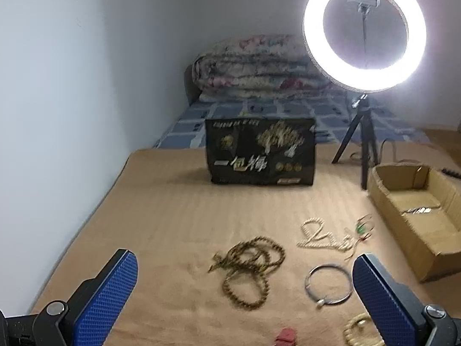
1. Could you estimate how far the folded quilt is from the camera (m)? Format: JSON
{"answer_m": 1.186}
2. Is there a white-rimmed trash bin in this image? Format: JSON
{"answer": false}
